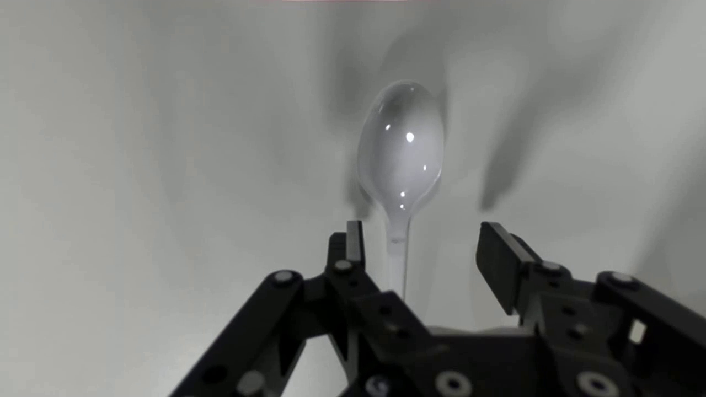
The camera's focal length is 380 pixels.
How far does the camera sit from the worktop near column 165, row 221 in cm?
Roughly 17.1 centimetres.
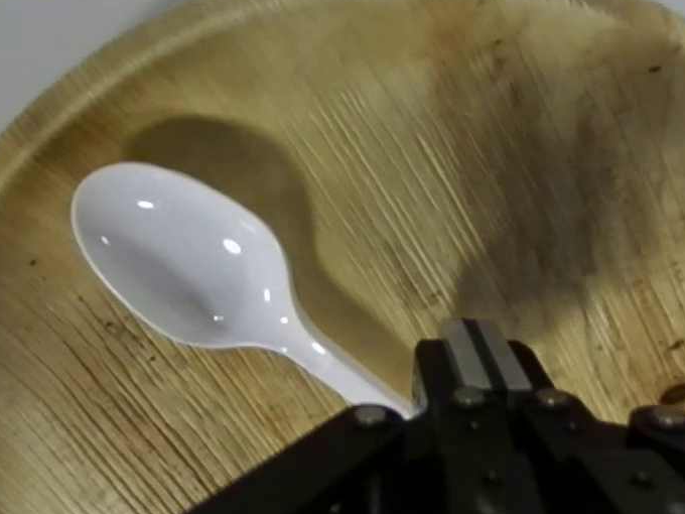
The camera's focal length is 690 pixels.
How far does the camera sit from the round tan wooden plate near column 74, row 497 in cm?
Roughly 18.5 centimetres.
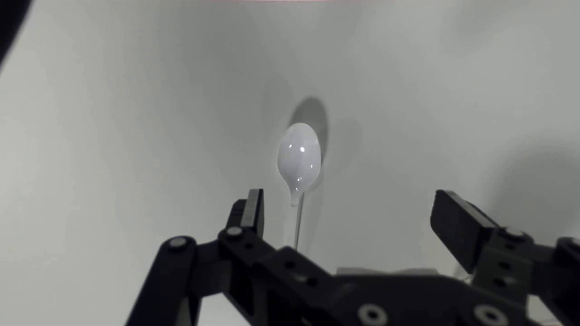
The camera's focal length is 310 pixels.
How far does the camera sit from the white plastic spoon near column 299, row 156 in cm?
Roughly 25.9 centimetres.
